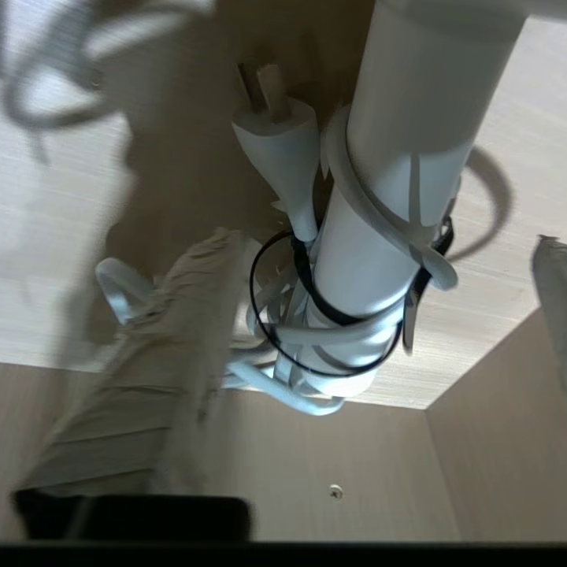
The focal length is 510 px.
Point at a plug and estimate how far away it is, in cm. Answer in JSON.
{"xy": [273, 124], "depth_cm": 15.4}
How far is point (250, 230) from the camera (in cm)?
20.6
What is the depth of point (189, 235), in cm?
20.2
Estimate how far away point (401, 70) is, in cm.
12.2
